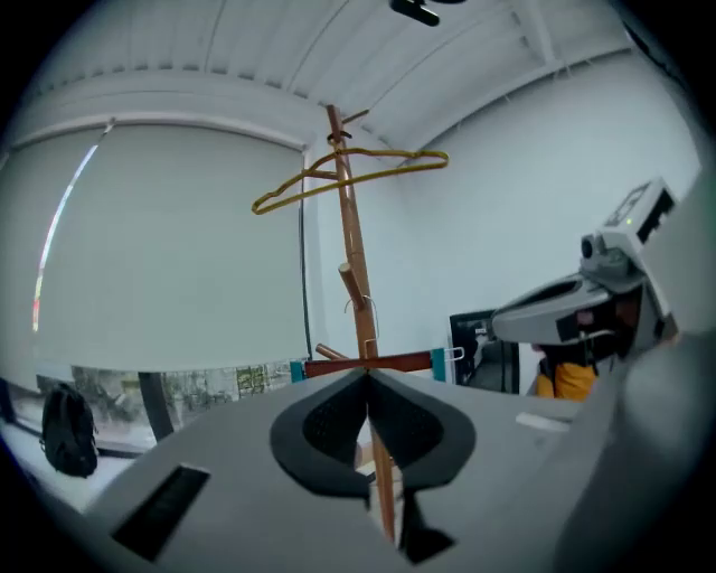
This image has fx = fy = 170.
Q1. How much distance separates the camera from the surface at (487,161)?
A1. Roughly 103.4 centimetres.

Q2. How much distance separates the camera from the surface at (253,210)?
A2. Roughly 31.5 centimetres.

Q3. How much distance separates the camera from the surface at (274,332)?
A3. Roughly 85.2 centimetres.

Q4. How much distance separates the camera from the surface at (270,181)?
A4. Roughly 99.7 centimetres.

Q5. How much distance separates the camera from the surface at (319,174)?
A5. Roughly 33.0 centimetres.

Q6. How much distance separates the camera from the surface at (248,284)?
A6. Roughly 81.7 centimetres.

